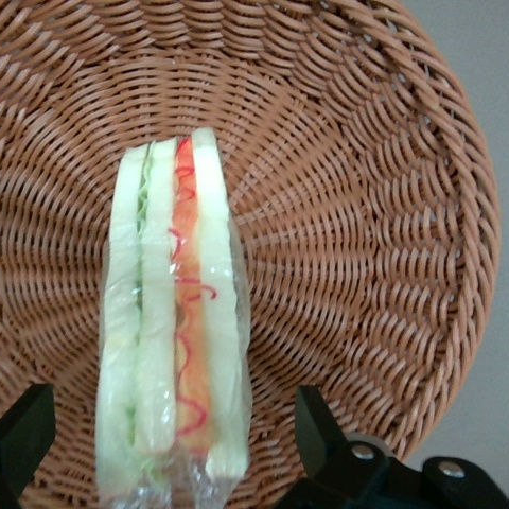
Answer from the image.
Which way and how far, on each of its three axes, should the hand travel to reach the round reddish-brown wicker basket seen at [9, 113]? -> Left 3.5 inches / up 4.6 inches / forward 2.7 inches
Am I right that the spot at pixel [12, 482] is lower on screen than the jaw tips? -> Yes
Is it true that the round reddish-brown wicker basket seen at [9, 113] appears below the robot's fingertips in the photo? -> No
